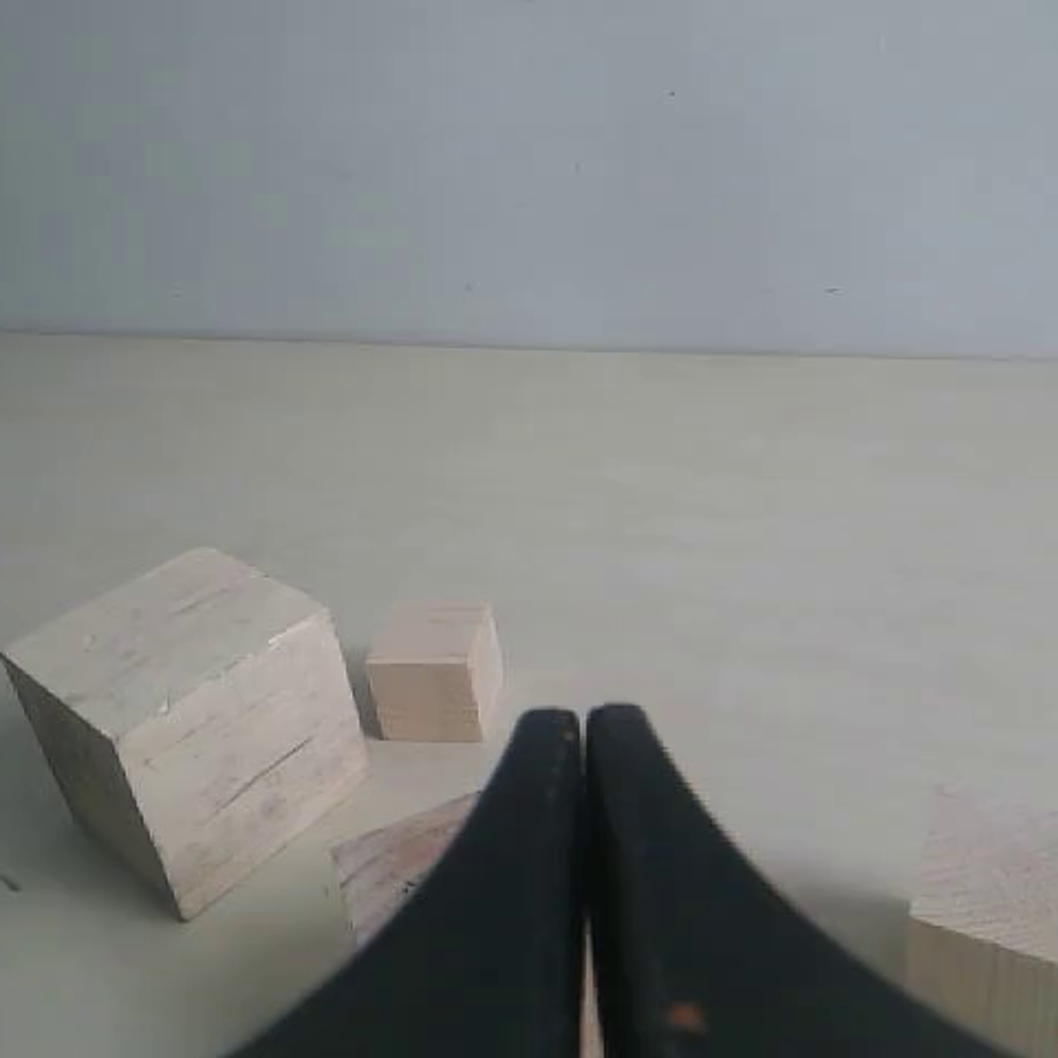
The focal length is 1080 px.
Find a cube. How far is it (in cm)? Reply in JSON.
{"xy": [188, 699], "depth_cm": 34.0}
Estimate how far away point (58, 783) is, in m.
0.39
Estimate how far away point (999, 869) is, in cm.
26.5
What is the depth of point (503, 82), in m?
0.68
